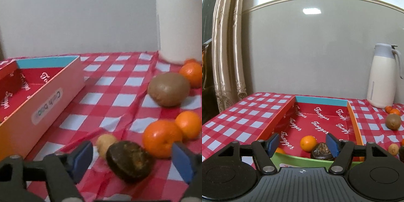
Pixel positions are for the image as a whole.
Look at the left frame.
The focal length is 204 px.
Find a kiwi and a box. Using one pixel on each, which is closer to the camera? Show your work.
Kiwi: pixel (169, 89), depth ~ 26.5 cm
Box: pixel (29, 103), depth ~ 22.0 cm
Depths: 22.0 < 26.5
Answer: box
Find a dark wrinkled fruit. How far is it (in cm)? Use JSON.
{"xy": [131, 164], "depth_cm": 16.7}
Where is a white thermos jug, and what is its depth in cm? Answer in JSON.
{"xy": [186, 2], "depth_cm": 34.0}
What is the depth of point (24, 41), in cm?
64.6
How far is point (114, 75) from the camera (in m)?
0.40
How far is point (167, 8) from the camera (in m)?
0.36
